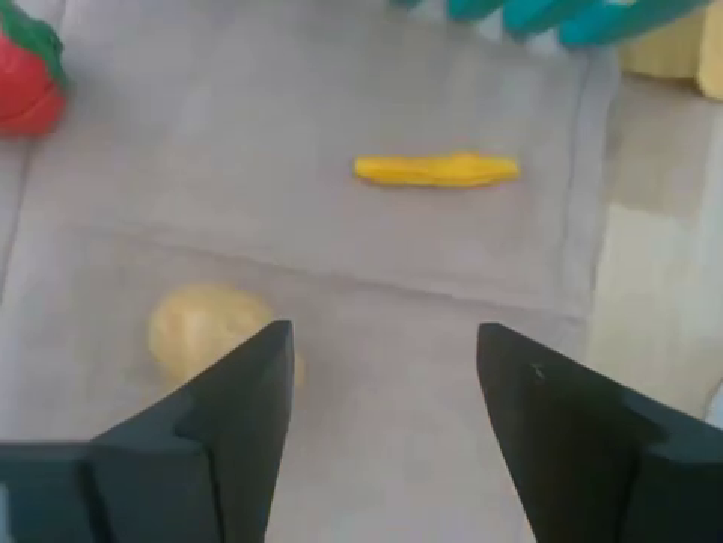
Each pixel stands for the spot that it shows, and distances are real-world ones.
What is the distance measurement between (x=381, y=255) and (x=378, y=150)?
4.4cm

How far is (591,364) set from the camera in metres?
0.227

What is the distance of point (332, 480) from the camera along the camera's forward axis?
0.192 meters

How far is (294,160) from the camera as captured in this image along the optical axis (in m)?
0.197

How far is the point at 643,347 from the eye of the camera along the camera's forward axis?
235 mm

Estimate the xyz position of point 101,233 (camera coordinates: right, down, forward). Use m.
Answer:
(-0.097, -0.014, 0.177)

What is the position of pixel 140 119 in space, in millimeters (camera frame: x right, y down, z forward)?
(-85, -58, 182)

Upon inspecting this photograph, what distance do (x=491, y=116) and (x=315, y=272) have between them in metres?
0.104

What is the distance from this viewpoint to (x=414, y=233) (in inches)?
8.17

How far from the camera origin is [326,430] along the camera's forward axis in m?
0.194

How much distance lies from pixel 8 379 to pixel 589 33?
0.850 feet

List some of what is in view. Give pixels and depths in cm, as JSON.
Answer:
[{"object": "tan potato", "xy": [208, 328], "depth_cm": 16.0}]

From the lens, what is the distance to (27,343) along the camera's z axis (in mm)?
169

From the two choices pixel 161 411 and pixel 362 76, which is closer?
pixel 161 411

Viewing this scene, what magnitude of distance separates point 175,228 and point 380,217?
81 millimetres

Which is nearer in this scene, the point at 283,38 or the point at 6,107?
the point at 6,107

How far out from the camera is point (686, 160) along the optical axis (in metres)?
0.248

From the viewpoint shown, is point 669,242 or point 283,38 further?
point 669,242
